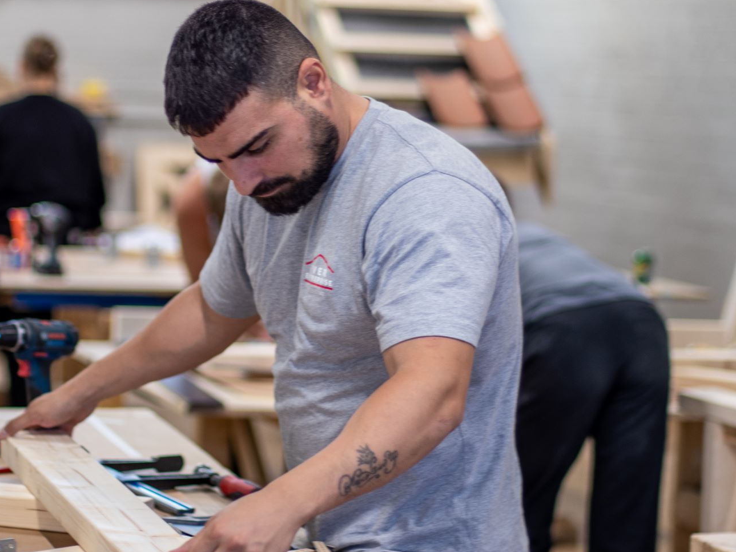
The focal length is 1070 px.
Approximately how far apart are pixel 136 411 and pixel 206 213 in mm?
1037

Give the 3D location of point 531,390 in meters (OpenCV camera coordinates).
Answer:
(0.41, 0.29, 2.72)

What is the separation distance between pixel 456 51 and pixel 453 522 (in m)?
4.19

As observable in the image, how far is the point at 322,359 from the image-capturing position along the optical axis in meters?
1.58

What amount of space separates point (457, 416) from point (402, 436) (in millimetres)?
84

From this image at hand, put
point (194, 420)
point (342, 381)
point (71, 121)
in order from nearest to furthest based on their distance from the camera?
point (342, 381) → point (194, 420) → point (71, 121)

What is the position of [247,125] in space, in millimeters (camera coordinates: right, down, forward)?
(-162, -203, 1435)

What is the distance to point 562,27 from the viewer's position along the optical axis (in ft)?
24.8

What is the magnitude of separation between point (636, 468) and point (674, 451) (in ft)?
3.35

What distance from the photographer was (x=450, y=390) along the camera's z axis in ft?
4.41

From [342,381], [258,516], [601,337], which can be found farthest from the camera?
[601,337]

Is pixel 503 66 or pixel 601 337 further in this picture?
pixel 503 66

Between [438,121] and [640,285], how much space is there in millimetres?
1311

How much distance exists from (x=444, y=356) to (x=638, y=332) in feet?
5.02

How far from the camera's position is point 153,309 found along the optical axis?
424 centimetres

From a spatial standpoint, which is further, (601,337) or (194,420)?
(194,420)

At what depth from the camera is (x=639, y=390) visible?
2.74 m

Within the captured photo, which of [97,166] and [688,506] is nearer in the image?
[688,506]

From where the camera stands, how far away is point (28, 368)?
2.11 meters

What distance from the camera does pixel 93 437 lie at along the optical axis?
224 centimetres

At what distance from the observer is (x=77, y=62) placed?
29.9 ft

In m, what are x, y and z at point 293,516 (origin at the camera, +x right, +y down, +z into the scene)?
(-0.09, 0.28, 1.25)

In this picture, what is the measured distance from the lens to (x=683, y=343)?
4162 mm
